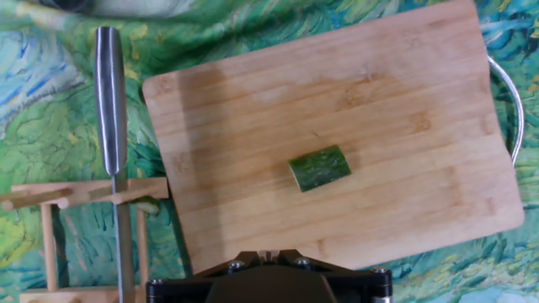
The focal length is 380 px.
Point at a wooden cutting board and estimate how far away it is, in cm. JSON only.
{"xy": [404, 93], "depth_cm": 37.6}
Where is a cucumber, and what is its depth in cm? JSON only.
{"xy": [320, 168], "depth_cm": 36.1}
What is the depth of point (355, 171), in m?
0.380
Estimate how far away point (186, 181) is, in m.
0.380
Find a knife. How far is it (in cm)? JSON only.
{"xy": [110, 100], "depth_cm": 29.8}
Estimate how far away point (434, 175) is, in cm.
38.0
